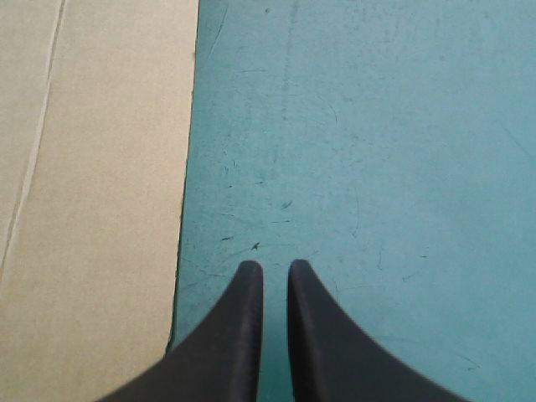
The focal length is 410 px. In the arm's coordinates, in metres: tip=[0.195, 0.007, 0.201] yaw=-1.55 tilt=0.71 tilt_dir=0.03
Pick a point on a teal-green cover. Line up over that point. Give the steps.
Teal-green cover: at (363, 133)
Spot straight below the gripper: (268, 311)
Gap right in the picture ≈ 0.062 m
Gap up in the picture ≈ 0.116 m
Picture right, in the arm's axes = (cos(yaw), sin(yaw)) = (cos(-1.55), sin(-1.55)) = (0.021, -1.000)
Picture up, in the arm's axes = (-sin(yaw), cos(yaw)) = (1.000, 0.021)
Move = gap right · picture right + gap up · picture up = 0.062 · (0.021, -1.000) + 0.116 · (1.000, 0.021) = (0.117, -0.060) m
New position = tip + move = (0.195, 0.007) + (0.117, -0.060) = (0.312, -0.053) m
Distance to move = √(0.117² + (-0.060)²) = 0.131 m
Already lined up (within 0.02 m)? 0.131 ≥ 0.02, so no
